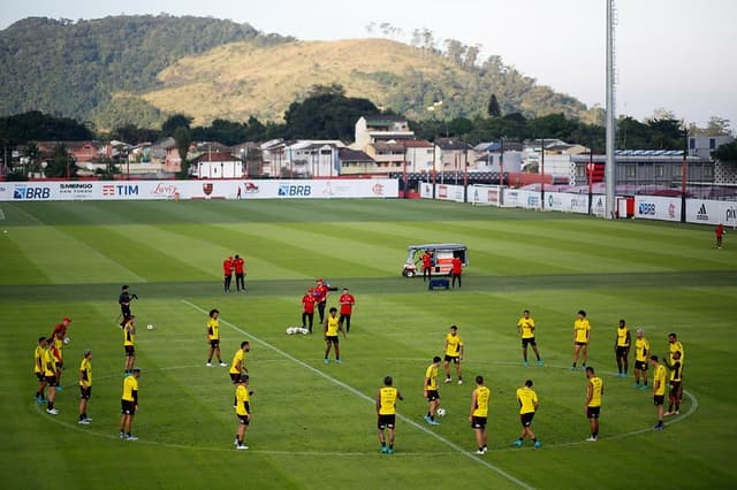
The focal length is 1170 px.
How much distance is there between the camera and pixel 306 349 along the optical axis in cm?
3656

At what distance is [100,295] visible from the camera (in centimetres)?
5000

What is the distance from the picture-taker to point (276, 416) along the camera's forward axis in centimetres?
2772

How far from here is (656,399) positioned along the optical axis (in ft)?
87.9

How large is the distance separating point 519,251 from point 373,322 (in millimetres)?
27823

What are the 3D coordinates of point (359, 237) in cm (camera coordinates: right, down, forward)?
(-57, -50, 7794)

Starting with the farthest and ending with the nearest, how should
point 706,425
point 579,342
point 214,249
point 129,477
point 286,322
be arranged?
1. point 214,249
2. point 286,322
3. point 579,342
4. point 706,425
5. point 129,477

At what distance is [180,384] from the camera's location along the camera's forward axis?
3125 centimetres

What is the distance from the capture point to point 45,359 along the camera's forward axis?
1123 inches

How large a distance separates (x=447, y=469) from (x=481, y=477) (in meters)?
0.85

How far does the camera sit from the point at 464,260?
5681cm

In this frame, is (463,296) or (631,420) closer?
(631,420)

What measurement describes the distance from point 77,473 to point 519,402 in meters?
9.15

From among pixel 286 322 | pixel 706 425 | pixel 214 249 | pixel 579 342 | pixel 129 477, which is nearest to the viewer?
pixel 129 477

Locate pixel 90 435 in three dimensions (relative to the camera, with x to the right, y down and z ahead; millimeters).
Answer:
(-6157, 4219, 25984)

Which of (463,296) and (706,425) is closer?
(706,425)

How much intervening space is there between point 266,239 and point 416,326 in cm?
3626

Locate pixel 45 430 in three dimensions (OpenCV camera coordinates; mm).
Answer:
(-7267, 4184, 26406)

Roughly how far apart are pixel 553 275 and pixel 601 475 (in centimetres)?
3401

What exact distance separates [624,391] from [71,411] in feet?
45.7

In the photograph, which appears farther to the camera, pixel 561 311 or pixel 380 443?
pixel 561 311

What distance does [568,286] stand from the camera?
170ft

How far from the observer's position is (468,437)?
2577 cm
